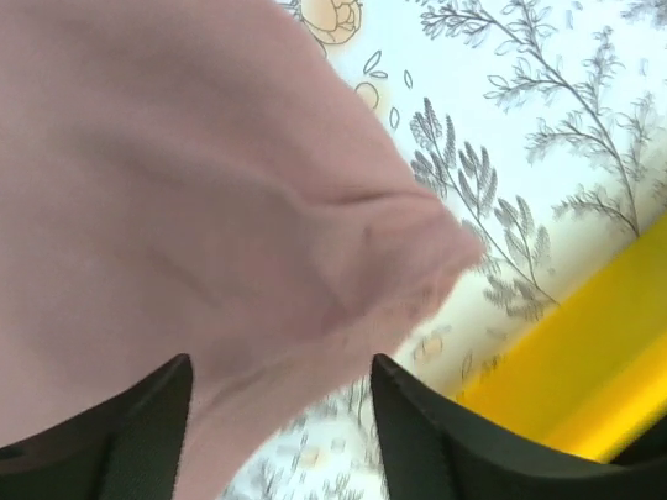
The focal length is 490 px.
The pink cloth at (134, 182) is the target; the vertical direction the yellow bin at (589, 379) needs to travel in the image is up.
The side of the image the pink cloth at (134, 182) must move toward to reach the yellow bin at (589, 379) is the right.
